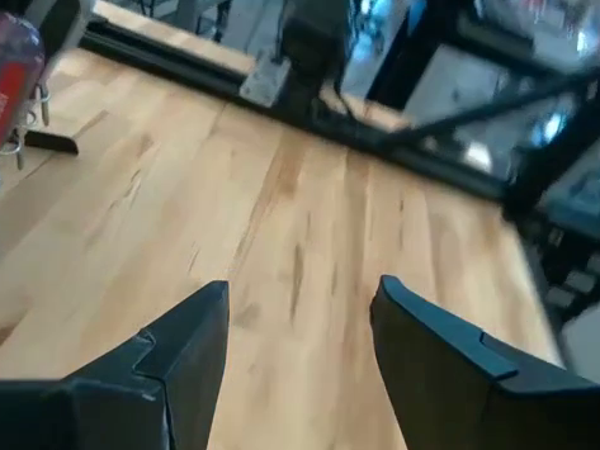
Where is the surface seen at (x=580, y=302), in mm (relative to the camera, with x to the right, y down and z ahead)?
(458, 127, 707)

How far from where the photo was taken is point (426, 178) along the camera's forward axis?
632 mm

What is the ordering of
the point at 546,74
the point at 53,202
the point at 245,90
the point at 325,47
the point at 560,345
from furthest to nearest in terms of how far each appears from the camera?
the point at 546,74
the point at 245,90
the point at 325,47
the point at 560,345
the point at 53,202

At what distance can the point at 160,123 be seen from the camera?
1.681 ft

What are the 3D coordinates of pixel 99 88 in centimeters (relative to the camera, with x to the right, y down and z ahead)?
(-26.4, -18.1, 52.0)

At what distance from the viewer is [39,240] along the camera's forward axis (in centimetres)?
33.7

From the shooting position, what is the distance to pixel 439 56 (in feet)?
3.354

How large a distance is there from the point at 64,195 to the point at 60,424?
0.406m

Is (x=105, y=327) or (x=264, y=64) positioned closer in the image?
(x=105, y=327)

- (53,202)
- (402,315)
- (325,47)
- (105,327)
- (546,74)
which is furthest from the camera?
(546,74)

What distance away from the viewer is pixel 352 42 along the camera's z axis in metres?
0.542

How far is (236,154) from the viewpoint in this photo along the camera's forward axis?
521mm

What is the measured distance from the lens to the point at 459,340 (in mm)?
74

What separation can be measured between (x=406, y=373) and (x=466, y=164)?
2.088ft

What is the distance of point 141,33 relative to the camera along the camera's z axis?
2.078ft

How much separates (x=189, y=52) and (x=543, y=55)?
2.590 ft

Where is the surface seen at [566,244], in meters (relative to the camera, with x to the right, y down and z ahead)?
(0.401, 0.029, 0.651)

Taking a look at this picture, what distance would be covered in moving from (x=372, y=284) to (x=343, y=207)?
0.385 feet

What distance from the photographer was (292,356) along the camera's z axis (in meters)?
0.348

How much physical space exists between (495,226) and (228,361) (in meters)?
0.449

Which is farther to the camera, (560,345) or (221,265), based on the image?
(560,345)

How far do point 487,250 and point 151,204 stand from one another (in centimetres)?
42.6

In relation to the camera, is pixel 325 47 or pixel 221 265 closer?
pixel 221 265
